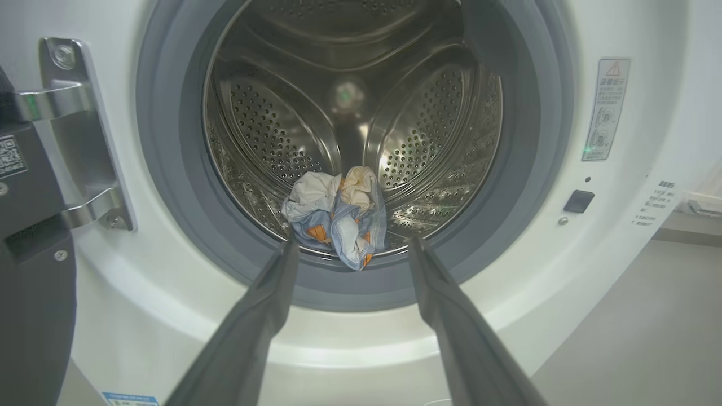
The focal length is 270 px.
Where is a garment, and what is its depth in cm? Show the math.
Location: (337, 219)
Edges: (292, 226), (386, 214)
Apparent size = √((386 - 292)² + (226 - 214)²) = 95 px
True size ≈ 13.9 cm
Distance from the camera = focal length · true size / apparent size = 270 · 13.9 / 95 = 39.5 cm
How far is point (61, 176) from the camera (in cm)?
16.6
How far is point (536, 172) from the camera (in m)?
0.226
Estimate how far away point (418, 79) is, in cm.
47.4
